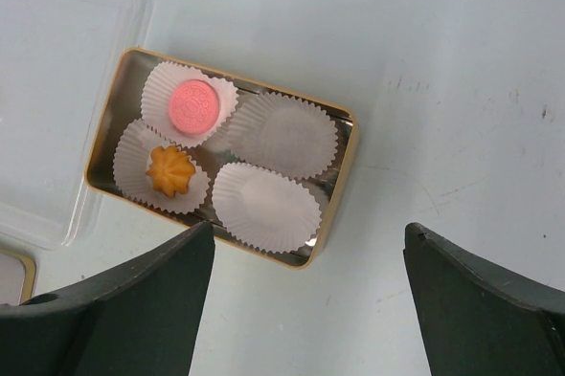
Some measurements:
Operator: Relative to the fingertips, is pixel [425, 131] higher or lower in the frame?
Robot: Higher.
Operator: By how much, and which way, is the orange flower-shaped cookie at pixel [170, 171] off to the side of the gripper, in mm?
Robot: 113 millimetres left.
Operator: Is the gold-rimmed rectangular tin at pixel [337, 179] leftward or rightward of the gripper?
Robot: Right.
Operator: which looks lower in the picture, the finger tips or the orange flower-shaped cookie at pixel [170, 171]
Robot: The finger tips.
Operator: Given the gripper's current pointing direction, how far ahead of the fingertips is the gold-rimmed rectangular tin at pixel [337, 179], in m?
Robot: 0.092 metres.
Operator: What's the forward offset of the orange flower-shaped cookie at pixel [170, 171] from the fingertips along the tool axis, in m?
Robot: 0.122 metres.
